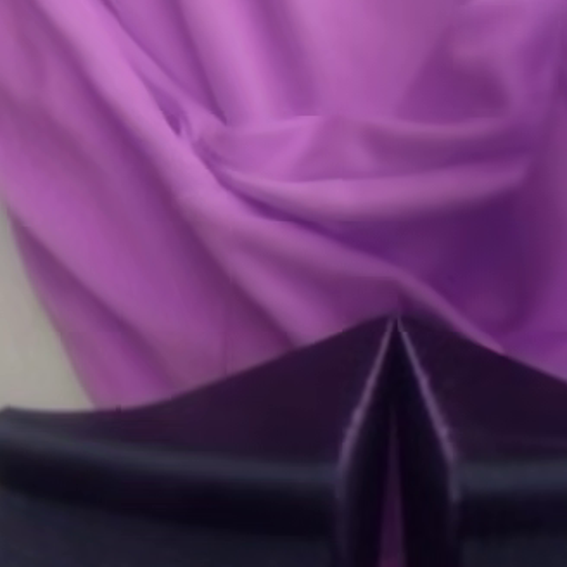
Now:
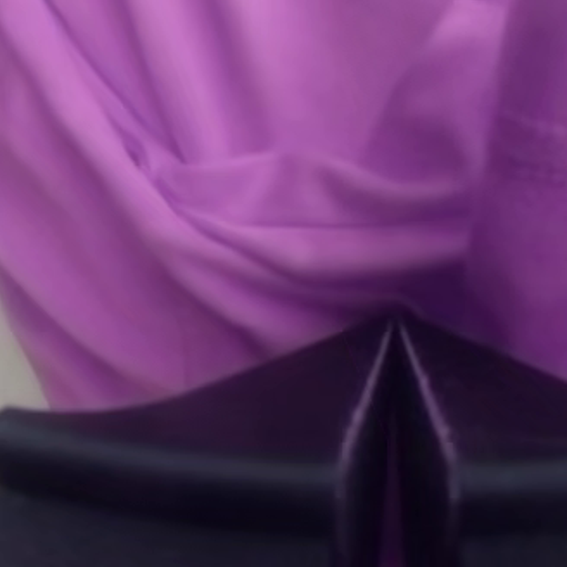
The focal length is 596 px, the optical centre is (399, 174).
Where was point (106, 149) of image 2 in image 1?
[148, 111]
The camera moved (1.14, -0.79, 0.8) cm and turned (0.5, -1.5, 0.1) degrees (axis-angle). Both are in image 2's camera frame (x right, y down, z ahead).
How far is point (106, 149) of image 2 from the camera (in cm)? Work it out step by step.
In image 1: (148, 111)
Lens distortion: too large to triangulate
Estimated depth ~ 12.3 cm
